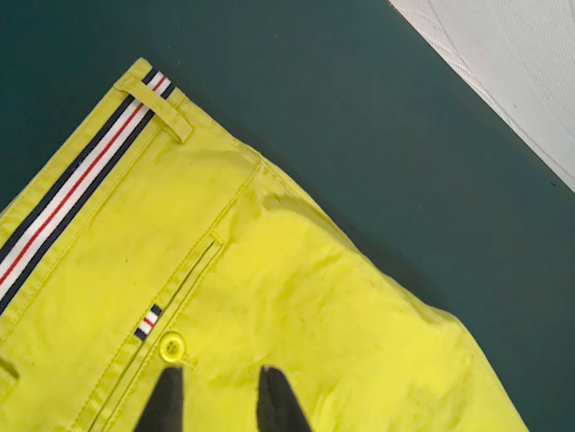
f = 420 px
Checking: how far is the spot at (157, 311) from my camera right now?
roughly 10.6 inches

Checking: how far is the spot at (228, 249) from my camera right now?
roughly 11.7 inches

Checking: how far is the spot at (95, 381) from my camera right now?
roughly 9.7 inches

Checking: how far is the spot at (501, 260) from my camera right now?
roughly 18.0 inches

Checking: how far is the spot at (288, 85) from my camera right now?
roughly 14.4 inches

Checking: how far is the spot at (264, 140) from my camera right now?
roughly 13.5 inches

